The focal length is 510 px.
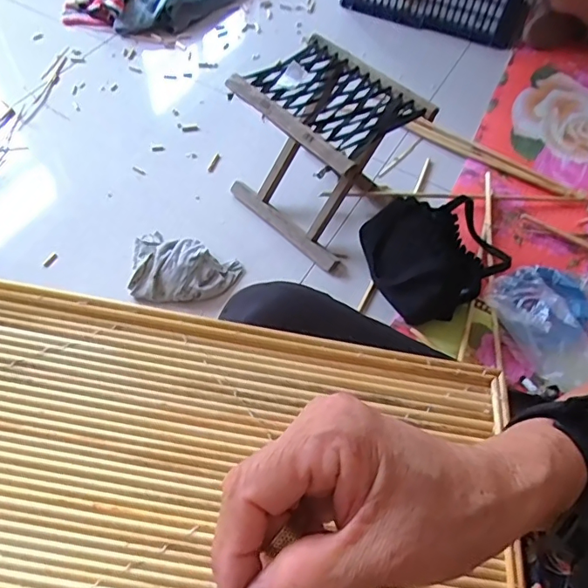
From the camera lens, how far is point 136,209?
999mm

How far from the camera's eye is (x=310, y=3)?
1369 millimetres

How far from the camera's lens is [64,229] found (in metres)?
0.967

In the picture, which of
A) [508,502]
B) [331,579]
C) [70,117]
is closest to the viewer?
[331,579]

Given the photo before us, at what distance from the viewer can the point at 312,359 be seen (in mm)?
352

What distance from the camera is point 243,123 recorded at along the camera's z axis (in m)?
1.117

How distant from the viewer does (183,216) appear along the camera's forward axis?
3.262 feet

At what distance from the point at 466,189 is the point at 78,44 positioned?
3.230 feet

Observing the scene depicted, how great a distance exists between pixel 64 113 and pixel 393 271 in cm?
81.2

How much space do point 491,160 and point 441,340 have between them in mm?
487

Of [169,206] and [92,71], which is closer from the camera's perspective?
[169,206]

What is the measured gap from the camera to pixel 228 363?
349 mm

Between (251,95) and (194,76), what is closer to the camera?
(251,95)

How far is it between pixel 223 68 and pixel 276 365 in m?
1.112

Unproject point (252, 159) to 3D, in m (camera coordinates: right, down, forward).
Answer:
(-0.085, -0.277, 1.042)

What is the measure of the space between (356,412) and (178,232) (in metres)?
0.833

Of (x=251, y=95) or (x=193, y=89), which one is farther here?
(x=193, y=89)

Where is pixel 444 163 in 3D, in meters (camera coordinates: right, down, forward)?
(0.329, -0.285, 1.108)

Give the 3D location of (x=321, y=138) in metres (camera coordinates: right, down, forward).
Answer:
(0.042, -0.236, 0.769)

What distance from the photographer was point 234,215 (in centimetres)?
99.4

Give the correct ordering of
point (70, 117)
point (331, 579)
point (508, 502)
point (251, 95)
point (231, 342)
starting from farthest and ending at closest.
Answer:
point (70, 117)
point (251, 95)
point (231, 342)
point (508, 502)
point (331, 579)

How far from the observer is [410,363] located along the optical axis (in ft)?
1.163

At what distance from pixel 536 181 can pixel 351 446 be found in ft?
3.588
